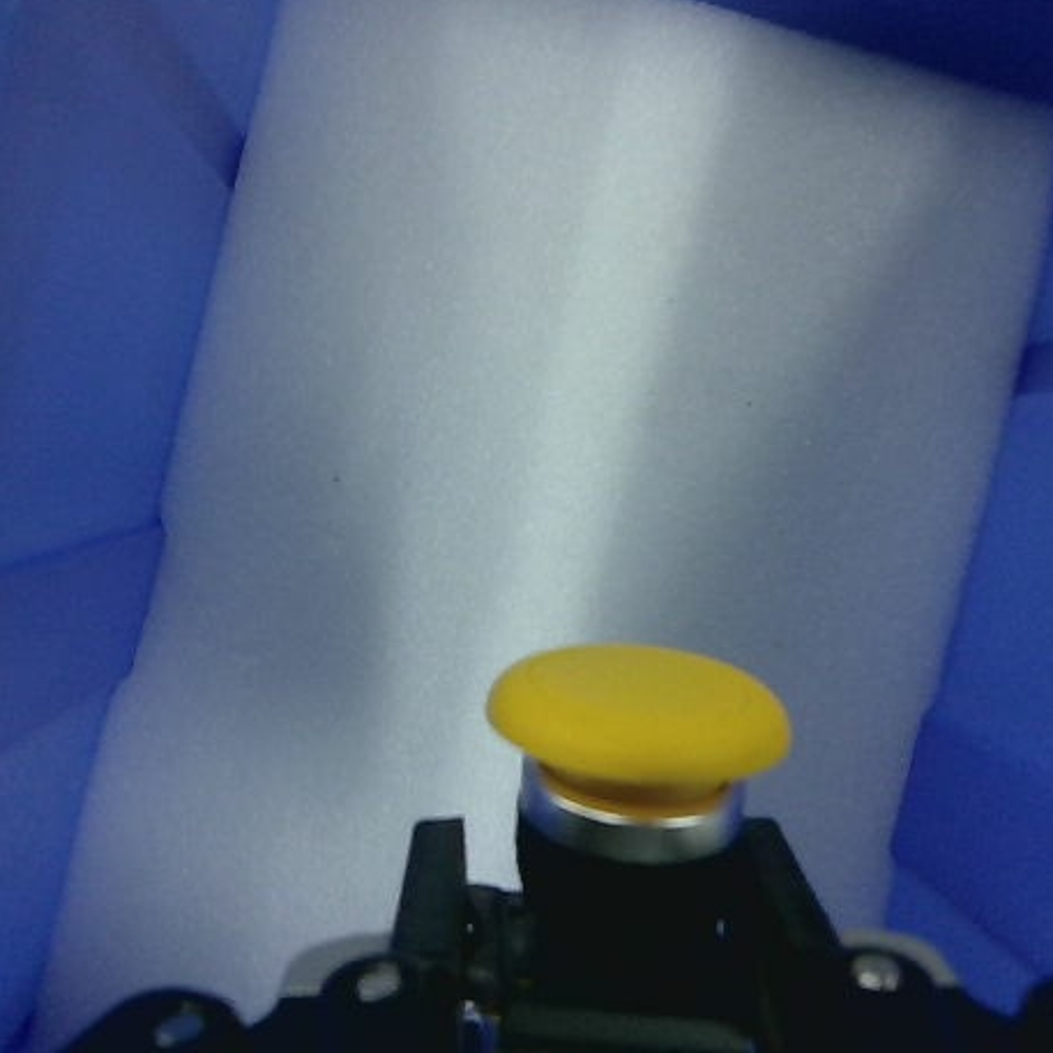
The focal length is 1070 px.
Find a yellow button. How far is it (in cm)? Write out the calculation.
Position in the image: (646, 724)
Edge pixels: (494, 724), (789, 724)
Apparent span = 789 - 494 = 295 px
True span ≈ 4.1 cm
Distance = focal length * true span / apparent span = 1070 * 4.1 / 295 = 14.9 cm
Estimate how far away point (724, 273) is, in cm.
23.3
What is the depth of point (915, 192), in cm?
23.5
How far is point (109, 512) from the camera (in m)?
0.195
